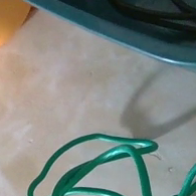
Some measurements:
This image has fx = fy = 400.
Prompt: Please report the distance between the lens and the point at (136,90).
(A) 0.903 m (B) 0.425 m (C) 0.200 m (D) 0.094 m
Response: C

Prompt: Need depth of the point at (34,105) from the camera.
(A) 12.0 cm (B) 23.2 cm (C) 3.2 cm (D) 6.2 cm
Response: B

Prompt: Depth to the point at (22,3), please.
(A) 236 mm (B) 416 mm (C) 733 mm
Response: A

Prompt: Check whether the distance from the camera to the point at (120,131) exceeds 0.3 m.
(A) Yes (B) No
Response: B

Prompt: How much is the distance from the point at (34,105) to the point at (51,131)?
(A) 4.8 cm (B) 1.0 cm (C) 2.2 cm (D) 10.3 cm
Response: C

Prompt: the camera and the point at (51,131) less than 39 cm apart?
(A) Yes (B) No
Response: A

